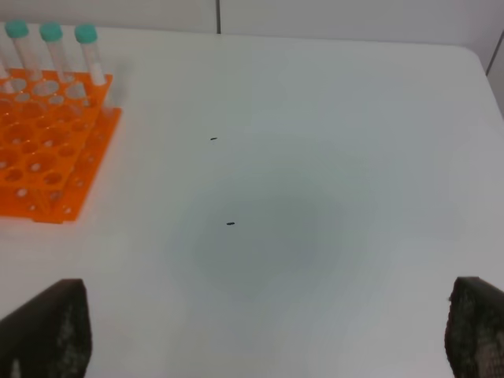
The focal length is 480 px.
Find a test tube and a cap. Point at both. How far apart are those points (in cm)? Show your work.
Test tube: pixel (16, 29), depth ≈ 48.3 cm
Cap: pixel (87, 35), depth ≈ 49.6 cm
Difference across the image ≈ 6.5 cm
Depth difference = 49.6 - 48.3 = 1.3 cm
Total distance = √(difference across the image² + depth difference²) = √(6.5² + 1.3²) = 6.6 cm
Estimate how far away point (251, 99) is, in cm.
60.7
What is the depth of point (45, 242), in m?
0.460
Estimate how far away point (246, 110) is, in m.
0.593
